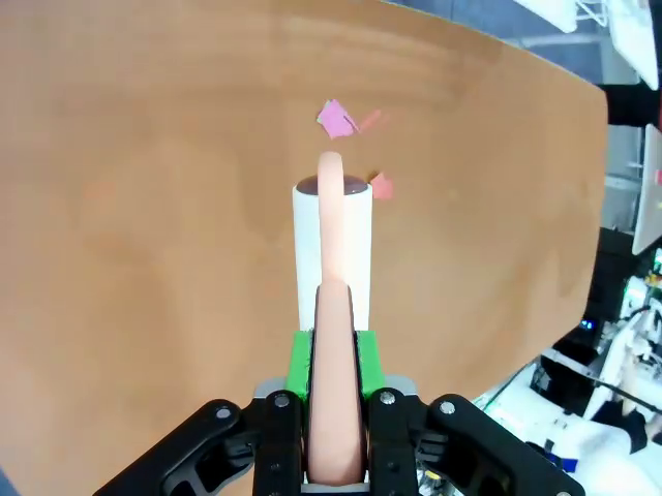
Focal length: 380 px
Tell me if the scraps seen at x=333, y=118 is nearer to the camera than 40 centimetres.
Yes
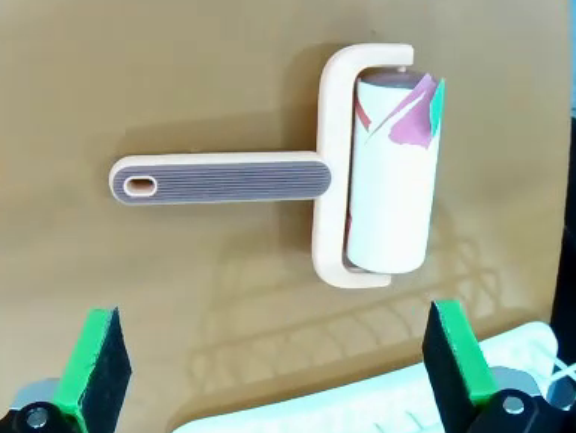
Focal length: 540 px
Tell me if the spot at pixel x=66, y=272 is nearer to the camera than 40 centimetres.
Yes
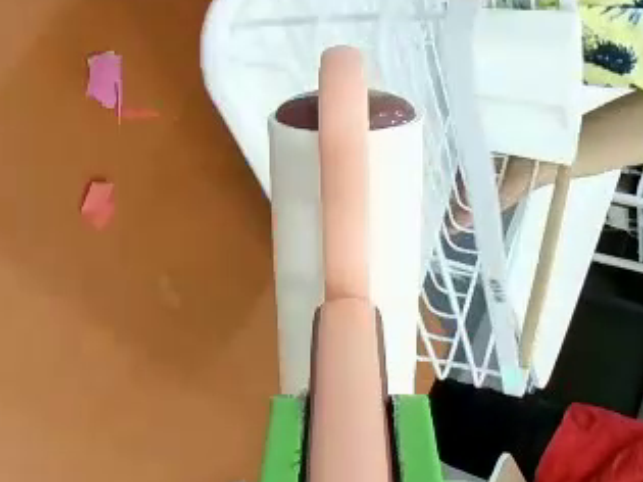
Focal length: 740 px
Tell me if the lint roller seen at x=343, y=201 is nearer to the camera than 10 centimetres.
No
